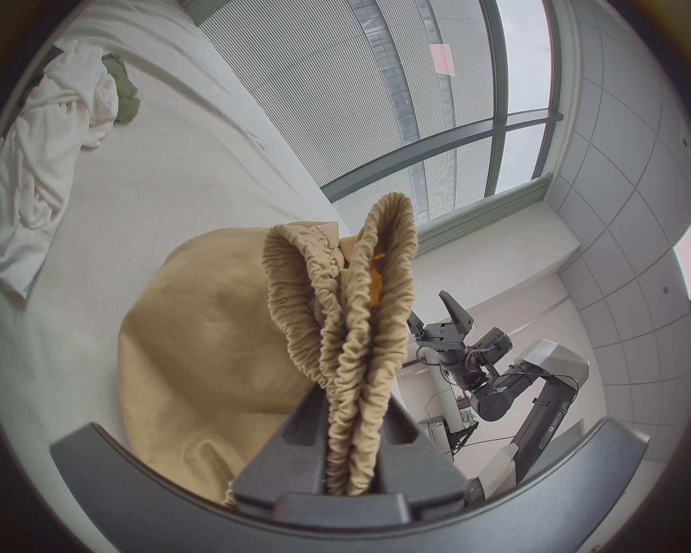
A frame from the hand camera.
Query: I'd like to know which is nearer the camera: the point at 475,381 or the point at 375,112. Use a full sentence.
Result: Between the point at 475,381 and the point at 375,112, the one more in the foreground is the point at 475,381.
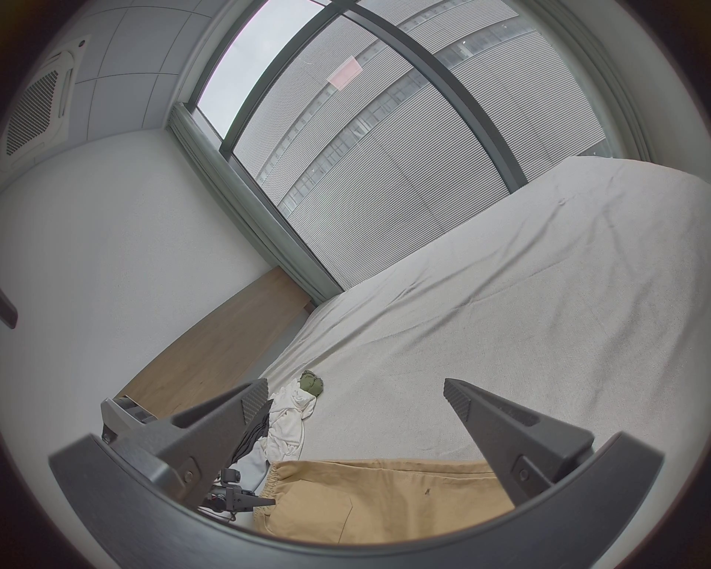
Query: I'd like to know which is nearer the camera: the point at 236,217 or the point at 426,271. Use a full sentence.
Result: Between the point at 236,217 and the point at 426,271, the one more in the foreground is the point at 426,271.
